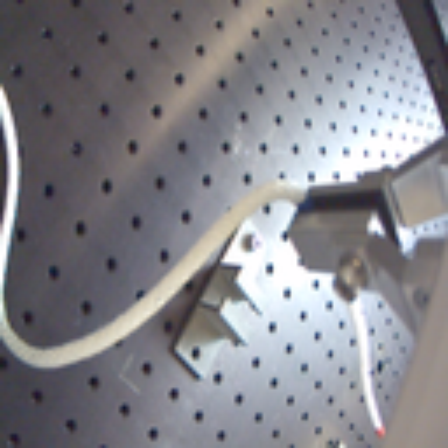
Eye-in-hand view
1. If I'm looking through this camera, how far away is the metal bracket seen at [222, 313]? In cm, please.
About 20.5 cm.
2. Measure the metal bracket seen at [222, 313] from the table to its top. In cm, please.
I'd say 2.6 cm.
